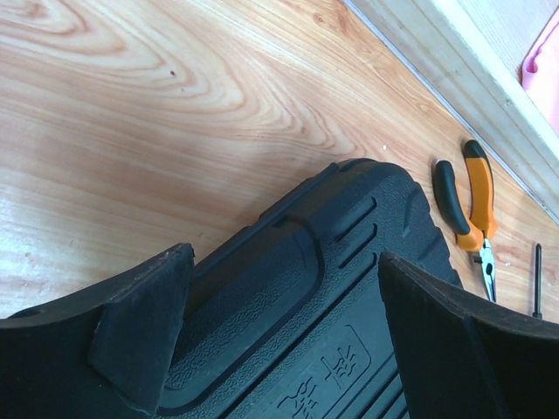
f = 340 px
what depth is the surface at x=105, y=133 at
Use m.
Roughly 0.167 m
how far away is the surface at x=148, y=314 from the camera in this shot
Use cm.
Roughly 10.3 cm
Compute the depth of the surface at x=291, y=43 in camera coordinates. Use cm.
Roughly 21.4 cm
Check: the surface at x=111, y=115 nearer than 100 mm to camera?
Nope
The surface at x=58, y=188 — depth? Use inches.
Roughly 6.3 in
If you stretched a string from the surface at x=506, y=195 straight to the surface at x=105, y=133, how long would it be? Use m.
Roughly 0.369 m
